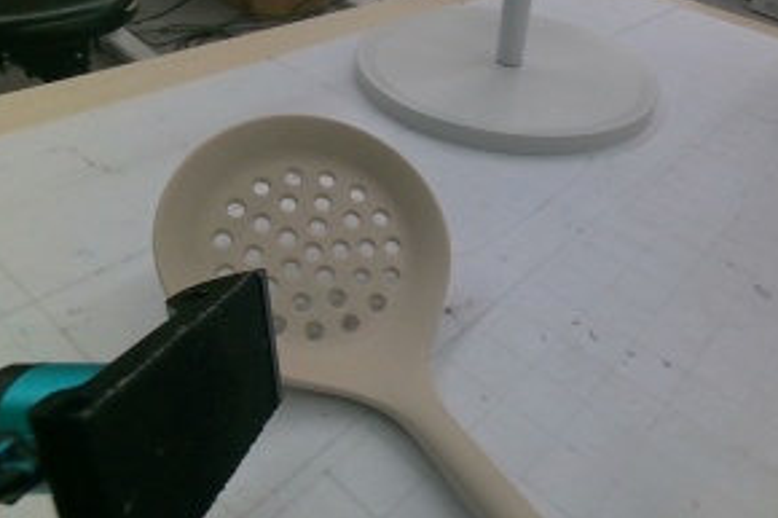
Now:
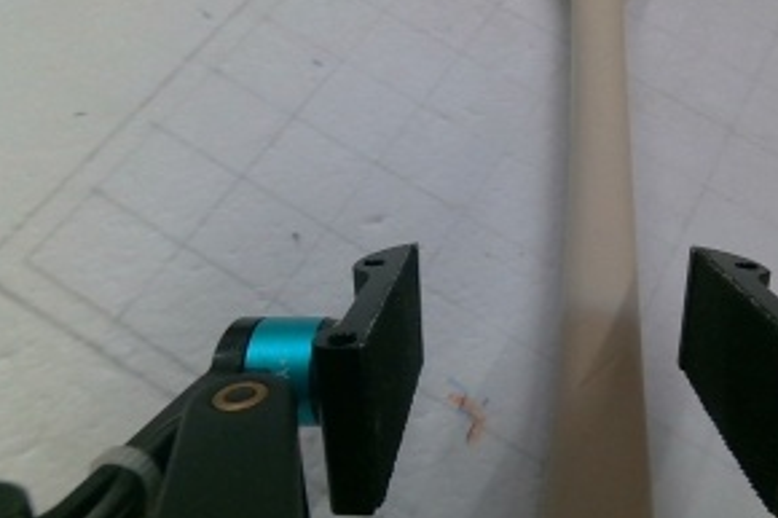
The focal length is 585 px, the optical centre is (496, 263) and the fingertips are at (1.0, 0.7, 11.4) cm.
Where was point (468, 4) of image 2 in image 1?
[589, 366]
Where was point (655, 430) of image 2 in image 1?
out of view
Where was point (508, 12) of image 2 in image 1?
[618, 375]
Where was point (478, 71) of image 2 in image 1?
[596, 418]
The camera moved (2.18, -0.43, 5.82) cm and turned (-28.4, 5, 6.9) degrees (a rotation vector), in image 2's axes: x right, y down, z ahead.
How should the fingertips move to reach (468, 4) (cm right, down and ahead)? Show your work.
Match in image 1: (589, 366)
Lens distortion: small
With the camera's turn undone = (589, 366) rotated by (28.4, -5, -6.9) degrees = (533, 60)
Disparity in x = 533 − 468 = 65 px
Pixels from centre = 533 − 496 = 37 px
Depth = (focal length × move right − pixels from centre × move ahead) / disparity = (585 × 2.18 − 37 × 5.82) / 65 = (1275.3 − 215.34) / 65 = 1059.96 / 65 = 16.3 cm
Right of the camera = (x − centre x) × depth / focal length = (468 − 496) × 16.3 / 585 = -0.8 cm
Down from the camera = (y − centre y) × depth / focal length = (4 − 263) × 16.3 / 585 = -7.2 cm
From the fingertips = (right, down, depth) − fingertips = (-0.8, -7.2, 16.3) − (1.0, 0.7, 11.4) = (-1.8, -7.9, 4.9) cm
If I closed now, would that point be between the fingertips? no
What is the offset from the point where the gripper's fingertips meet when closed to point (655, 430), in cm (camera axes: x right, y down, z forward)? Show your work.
Match in image 1: out of view, so can't triangulate
Estimated depth ≈ 12.4 cm
Right of the camera = (x − centre x) × depth / focal length = (655 − 496) × 12.4 / 585 = 3.4 cm
Down from the camera = (y − centre y) × depth / focal length = (430 − 263) × 12.4 / 585 = 3.5 cm
From the fingertips = (right, down, depth) − fingertips = (3.4, 3.5, 12.4) − (1.0, 0.7, 11.4) = (2.4, 2.8, 1.0) cm
If I closed now, would that point be between the fingertips? no
